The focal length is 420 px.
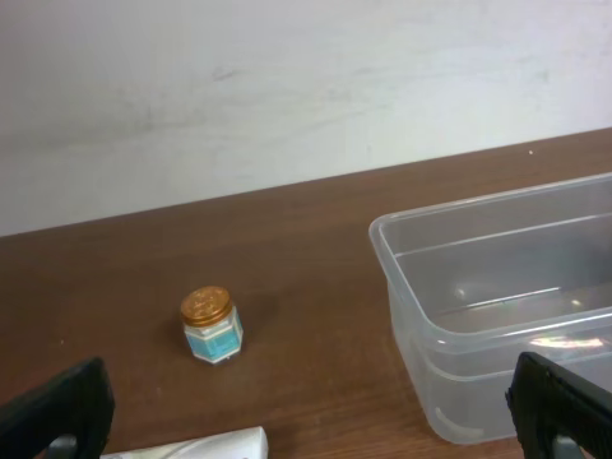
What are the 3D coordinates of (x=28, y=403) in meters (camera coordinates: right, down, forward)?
(-0.048, 0.030, 0.072)

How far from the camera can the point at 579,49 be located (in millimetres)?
573

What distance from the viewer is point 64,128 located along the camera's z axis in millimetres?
555

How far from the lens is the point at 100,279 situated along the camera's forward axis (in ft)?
1.548

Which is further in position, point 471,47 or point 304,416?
point 471,47

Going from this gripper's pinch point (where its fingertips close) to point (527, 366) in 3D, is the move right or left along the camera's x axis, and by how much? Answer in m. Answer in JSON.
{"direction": "right", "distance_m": 0.047}

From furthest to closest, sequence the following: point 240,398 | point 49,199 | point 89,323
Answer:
1. point 49,199
2. point 89,323
3. point 240,398

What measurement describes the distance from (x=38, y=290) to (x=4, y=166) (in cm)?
21.4

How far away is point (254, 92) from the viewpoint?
0.559 meters

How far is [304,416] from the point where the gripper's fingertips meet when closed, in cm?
20.8

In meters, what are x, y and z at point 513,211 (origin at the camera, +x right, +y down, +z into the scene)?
(0.155, -0.014, 0.306)

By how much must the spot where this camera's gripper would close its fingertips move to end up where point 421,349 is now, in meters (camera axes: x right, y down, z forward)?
(0.058, 0.028, 0.116)

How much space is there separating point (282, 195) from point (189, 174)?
0.456 ft

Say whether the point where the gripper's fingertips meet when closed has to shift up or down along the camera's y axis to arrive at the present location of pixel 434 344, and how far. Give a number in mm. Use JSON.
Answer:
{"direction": "down", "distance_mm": 22}

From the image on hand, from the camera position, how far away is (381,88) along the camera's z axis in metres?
0.573

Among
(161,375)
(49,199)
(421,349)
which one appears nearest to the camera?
(421,349)

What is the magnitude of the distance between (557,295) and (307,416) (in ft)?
0.754

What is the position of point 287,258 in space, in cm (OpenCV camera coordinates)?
(-2.0, 3.1, 45.2)

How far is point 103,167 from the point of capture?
585mm

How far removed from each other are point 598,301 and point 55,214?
0.672 m

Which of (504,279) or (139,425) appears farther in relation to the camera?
(504,279)

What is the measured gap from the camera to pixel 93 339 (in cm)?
38.4

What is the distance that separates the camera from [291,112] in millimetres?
577

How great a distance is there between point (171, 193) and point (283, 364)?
37.5 cm

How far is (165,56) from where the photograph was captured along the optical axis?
52.7cm

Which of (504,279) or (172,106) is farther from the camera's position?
(172,106)

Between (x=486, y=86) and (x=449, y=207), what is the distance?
375 millimetres
